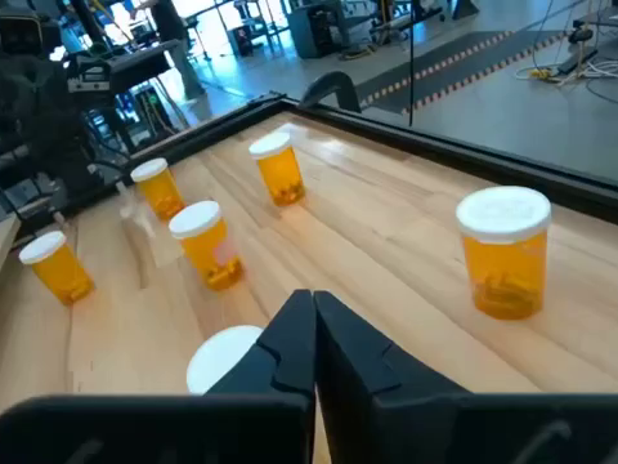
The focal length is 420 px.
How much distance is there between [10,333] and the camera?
1.317ft

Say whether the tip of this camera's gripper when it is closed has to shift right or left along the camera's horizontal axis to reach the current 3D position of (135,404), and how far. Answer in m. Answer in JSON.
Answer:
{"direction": "left", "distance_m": 0.016}

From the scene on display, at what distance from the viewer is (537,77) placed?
2696 millimetres

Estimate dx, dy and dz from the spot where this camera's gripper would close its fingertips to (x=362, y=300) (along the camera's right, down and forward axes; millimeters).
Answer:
(35, 29, 188)

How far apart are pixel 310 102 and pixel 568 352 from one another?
0.52m

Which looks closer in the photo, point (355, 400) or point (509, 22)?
point (355, 400)

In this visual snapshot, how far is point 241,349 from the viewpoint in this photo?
197mm

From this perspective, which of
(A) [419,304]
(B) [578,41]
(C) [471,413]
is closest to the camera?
(C) [471,413]

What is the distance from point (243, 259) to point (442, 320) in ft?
0.62

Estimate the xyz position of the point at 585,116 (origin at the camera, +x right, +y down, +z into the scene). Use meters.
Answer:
(1.347, -0.565, 2.143)

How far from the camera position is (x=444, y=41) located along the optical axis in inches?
156.37

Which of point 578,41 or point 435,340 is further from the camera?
point 578,41

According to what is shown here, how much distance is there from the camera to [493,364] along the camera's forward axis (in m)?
0.23

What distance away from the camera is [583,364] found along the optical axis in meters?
0.22

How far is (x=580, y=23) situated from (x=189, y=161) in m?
3.27

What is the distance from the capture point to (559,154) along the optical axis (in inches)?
76.05

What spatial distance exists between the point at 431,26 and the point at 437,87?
194.9cm

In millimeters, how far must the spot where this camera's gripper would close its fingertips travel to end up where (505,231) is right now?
142

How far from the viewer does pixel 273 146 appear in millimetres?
417

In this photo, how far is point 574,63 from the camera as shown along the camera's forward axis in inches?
105.40

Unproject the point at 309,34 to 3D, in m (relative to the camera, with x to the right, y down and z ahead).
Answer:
(-0.002, -1.995, 4.228)

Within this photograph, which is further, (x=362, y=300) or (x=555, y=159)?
(x=555, y=159)

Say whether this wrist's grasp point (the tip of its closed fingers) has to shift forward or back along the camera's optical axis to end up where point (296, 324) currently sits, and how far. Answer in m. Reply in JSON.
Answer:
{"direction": "back", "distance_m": 0.026}

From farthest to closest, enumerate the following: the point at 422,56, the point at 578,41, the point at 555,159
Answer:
the point at 422,56, the point at 578,41, the point at 555,159

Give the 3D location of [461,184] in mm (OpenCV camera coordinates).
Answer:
(134, -42, 382)

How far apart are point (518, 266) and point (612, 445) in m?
0.21

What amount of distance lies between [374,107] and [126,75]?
276.2 cm
